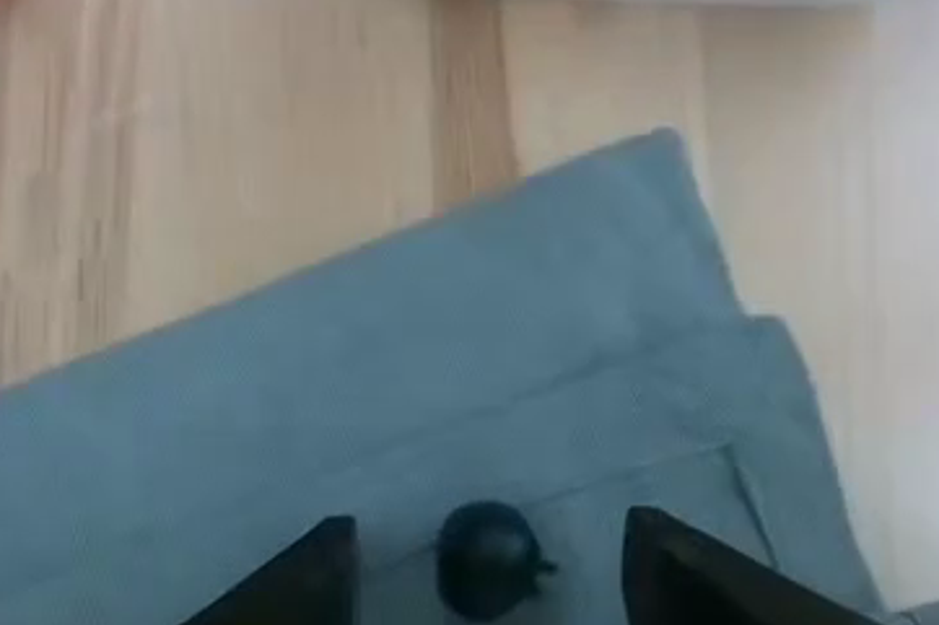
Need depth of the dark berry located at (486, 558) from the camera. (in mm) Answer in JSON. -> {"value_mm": 111}
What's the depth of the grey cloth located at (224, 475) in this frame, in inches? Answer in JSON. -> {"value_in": 4.5}
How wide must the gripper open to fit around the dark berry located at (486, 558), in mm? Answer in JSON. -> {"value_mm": 15}
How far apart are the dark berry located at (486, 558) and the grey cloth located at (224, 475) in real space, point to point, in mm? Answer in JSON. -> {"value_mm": 37}
